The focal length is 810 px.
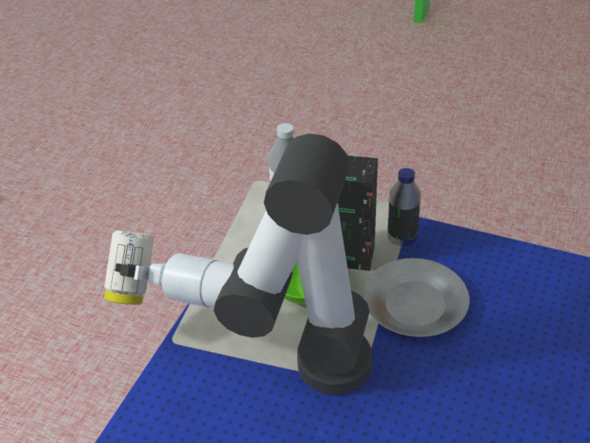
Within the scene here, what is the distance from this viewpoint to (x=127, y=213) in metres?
2.575

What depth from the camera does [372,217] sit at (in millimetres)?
1413

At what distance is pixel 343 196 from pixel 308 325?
0.252 metres

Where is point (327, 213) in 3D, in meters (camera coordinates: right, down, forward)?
(0.041, -0.011, 1.036)

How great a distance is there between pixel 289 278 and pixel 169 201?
1.454 meters

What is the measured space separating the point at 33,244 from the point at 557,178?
167.6 centimetres

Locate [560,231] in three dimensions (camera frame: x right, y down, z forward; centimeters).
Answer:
(80.1, 3.0, 243.7)

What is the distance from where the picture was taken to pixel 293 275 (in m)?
1.476

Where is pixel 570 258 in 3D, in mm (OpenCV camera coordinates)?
(509, 67, 1490)

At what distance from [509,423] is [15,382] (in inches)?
53.98

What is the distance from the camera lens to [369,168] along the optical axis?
1370mm

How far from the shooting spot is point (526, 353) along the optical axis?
4.374 ft

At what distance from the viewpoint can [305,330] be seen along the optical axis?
123.7 cm

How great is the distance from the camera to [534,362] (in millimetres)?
1319

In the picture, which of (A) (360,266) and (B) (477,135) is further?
(B) (477,135)

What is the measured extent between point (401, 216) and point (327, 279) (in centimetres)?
37.6

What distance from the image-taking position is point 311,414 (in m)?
1.262

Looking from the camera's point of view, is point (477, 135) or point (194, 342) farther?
point (477, 135)

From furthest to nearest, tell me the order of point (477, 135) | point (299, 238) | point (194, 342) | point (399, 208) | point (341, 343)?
point (477, 135), point (399, 208), point (194, 342), point (341, 343), point (299, 238)

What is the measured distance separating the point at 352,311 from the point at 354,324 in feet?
0.072

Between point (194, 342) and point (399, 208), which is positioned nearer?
point (194, 342)

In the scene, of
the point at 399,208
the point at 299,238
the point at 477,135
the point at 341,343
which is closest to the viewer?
the point at 299,238

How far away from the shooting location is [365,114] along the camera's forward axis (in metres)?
2.924
